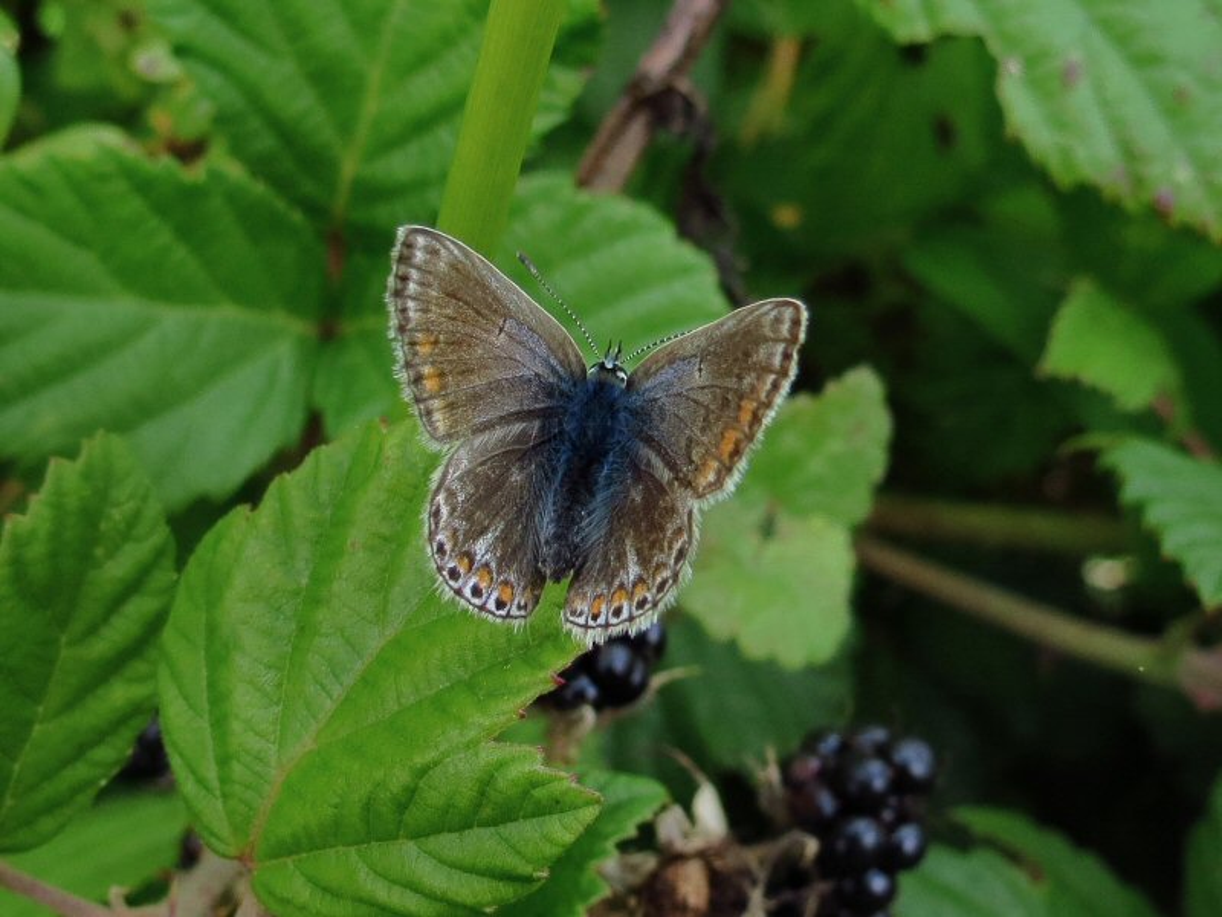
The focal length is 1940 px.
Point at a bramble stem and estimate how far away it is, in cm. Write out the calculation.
Pixel: (998, 524)
Edge pixels: (872, 512), (1129, 537)
Apparent span = √((1129 − 872)² + (537 − 512)²) = 258 px
True span ≈ 2.7 cm
Depth = focal length × true span / apparent span = 1940 × 2.7 / 258 = 20.3 cm
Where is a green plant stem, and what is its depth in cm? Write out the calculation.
Pixel: (1022, 613)
Edge pixels: (857, 549), (1178, 680)
Apparent span = √((1178 − 857)² + (680 − 549)²) = 347 px
True span ≈ 3.4 cm
Depth = focal length × true span / apparent span = 1940 × 3.4 / 347 = 19.0 cm
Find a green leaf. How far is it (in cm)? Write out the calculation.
Pixel: (572, 259)
Edge pixels: (324, 356), (688, 243)
Apparent span = √((688 − 324)² + (356 − 243)²) = 381 px
True span ≈ 3.0 cm
Depth = focal length × true span / apparent span = 1940 × 3.0 / 381 = 15.3 cm
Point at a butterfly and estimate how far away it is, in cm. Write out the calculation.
Pixel: (573, 437)
Edge pixels: (396, 352), (707, 502)
Apparent span = √((707 − 396)² + (502 − 352)²) = 345 px
True span ≈ 2.5 cm
Depth = focal length × true span / apparent span = 1940 × 2.5 / 345 = 14.1 cm
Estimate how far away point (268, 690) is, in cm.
12.3
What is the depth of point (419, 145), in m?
0.15
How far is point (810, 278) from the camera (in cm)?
20.2
